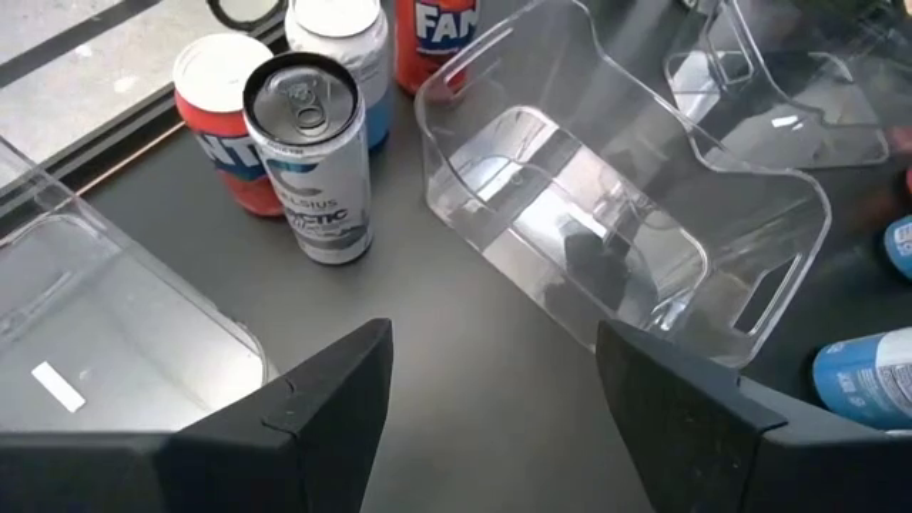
Which of the red can at column 220, row 59 or the blue-silver can at column 862, row 365 would a wiper moving downward from the image's top border reach sooner?
the red can
With pixel rows counted downward from the top edge, which has the larger row number, the blue-silver can at column 862, row 365 or the blue-and-silver can at column 302, row 97?
the blue-silver can
To push the blue-and-silver can at column 302, row 97 off the nearer of the photo's left and right edges, which side of it do I poke, left or right?
right
Which side of the blue-silver can at column 862, row 365 is the red can at column 220, row 59 on, left or right?
left
If a cursor that belongs on the blue-silver can at column 862, row 365 sat on the blue-and-silver can at column 302, row 97 instead, which way would it be off, left or right?
left
A rope from the camera is just long enough to reach the blue-silver can at column 862, row 365. Would it reach the blue-and-silver can at column 302, row 97 too?
yes
